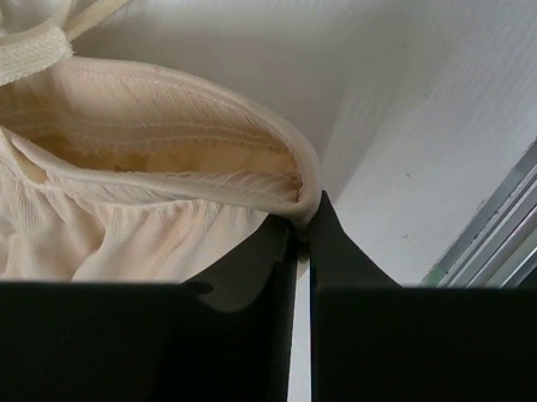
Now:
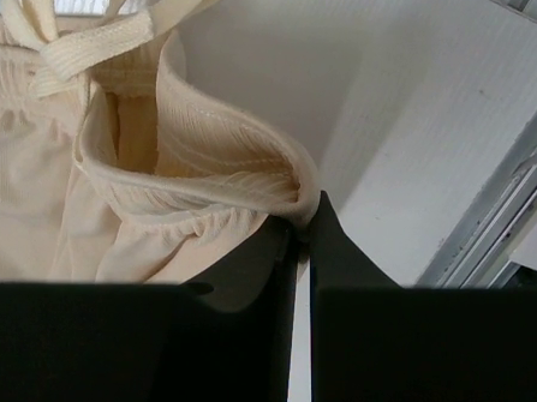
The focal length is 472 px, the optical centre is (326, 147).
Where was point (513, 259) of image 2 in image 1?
out of view
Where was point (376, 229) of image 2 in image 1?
[405, 189]
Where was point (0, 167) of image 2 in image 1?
out of view
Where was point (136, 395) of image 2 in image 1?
on the gripper
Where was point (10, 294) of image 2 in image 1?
on the gripper
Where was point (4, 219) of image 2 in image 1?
out of view
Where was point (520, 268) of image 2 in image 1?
out of view
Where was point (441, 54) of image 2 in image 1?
out of view
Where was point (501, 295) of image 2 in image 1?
on the gripper
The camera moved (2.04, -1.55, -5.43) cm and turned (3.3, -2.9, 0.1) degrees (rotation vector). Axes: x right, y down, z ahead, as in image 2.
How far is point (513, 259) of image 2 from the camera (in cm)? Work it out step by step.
Match in image 1: out of view, so can't triangulate
Depth by eye ≈ 28.9 cm
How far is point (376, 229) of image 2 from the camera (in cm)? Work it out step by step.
Match in image 1: (405, 189)
Lens distortion: small
Corrected for the turn = (405, 189) rotated by (-3.3, 2.9, -0.1) degrees = (431, 217)
Shift in x = 431 - 376 = 55 px
Pixels from centre = 431 - 326 = 105 px
Depth = (focal length · move right - pixels from centre · move ahead) / shift = (472 · 2.04 - 105 · (-5.43)) / 55 = (962.88 - (-570.15)) / 55 = 1533.03 / 55 = 27.9 cm
